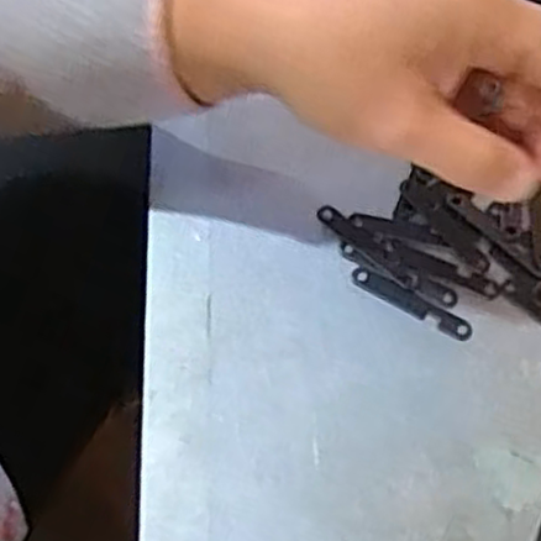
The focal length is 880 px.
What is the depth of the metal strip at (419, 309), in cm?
35.0
